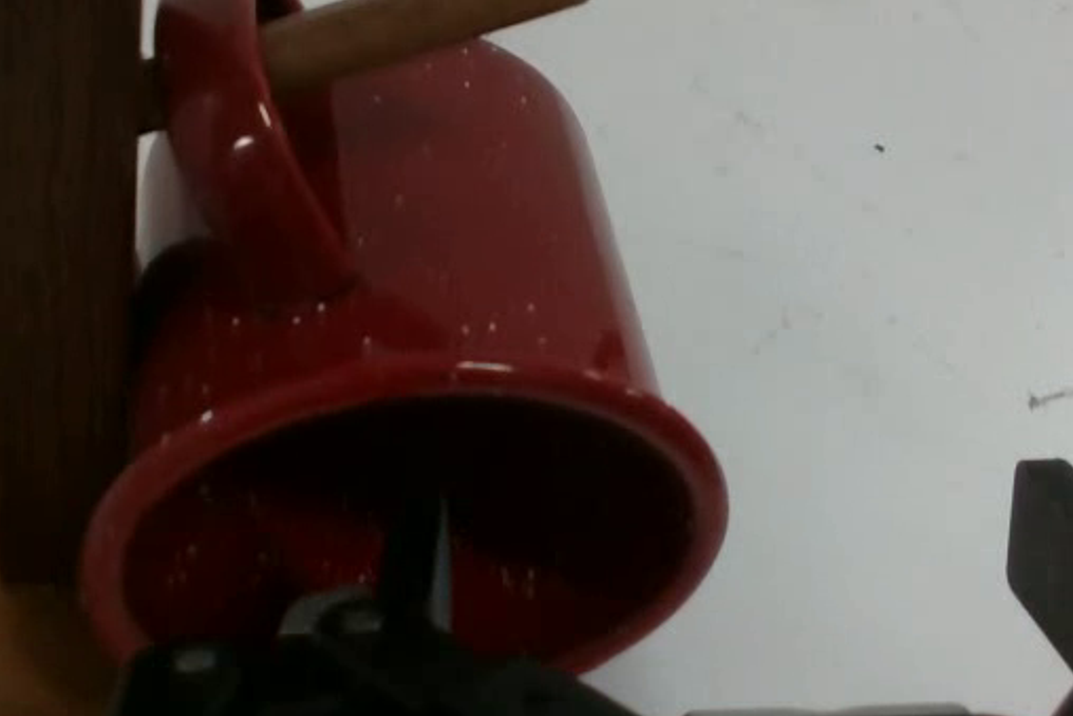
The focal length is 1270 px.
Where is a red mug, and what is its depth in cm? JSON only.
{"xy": [396, 311], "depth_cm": 17.0}
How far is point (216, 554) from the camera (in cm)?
23.4
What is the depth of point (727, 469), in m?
0.329
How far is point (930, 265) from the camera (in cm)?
39.2
